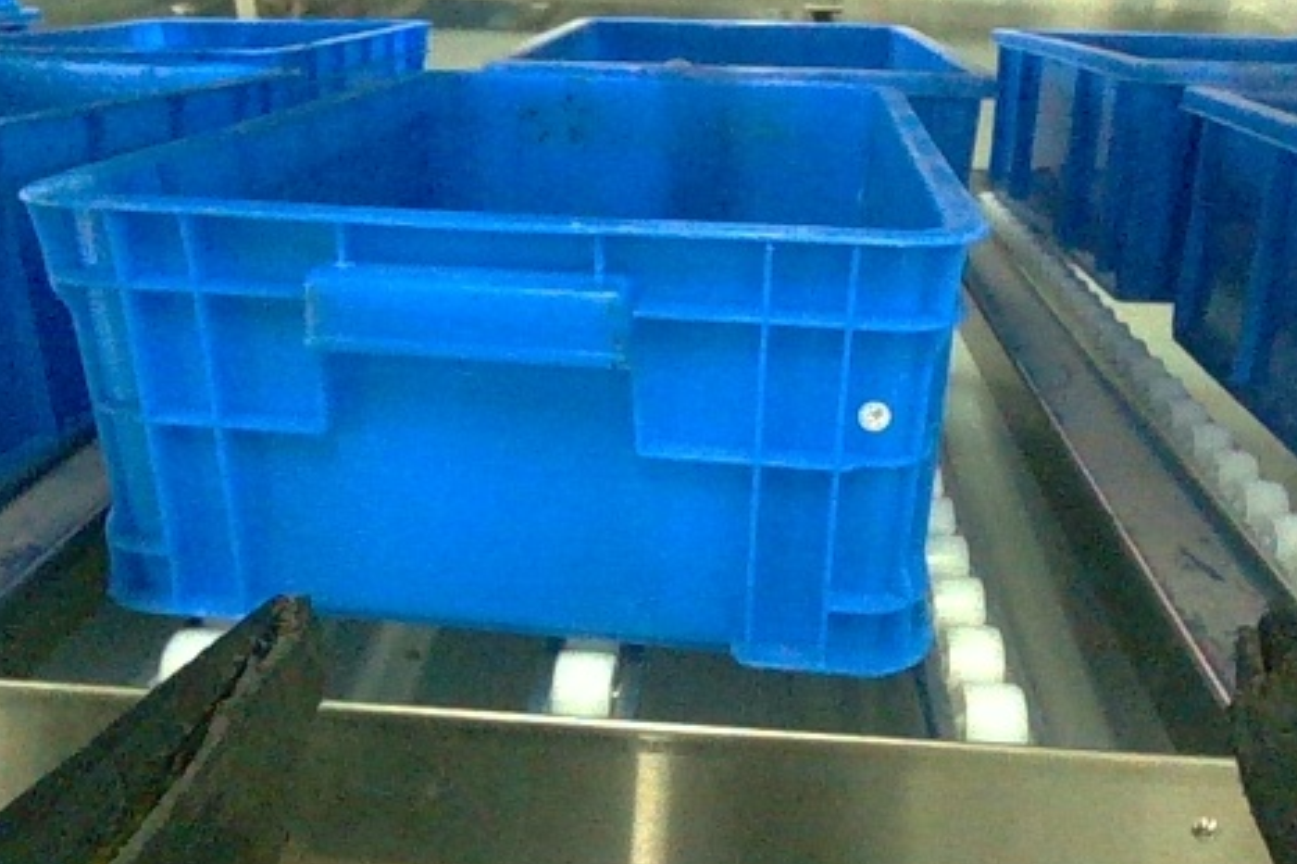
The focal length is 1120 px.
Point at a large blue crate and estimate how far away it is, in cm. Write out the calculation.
Position in the image: (515, 370)
Opposite edges: (68, 304), (945, 387)
Size in pixels = sqrt((945 - 68)**2 + (387 - 304)**2) = 881 px
Actual size ~ 30.0 cm
Depth = focal length * actual size / size in pixels = 1120 * 30.0 / 881 = 38.1 cm
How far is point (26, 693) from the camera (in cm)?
35.9
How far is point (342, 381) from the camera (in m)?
0.38
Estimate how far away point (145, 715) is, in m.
0.08
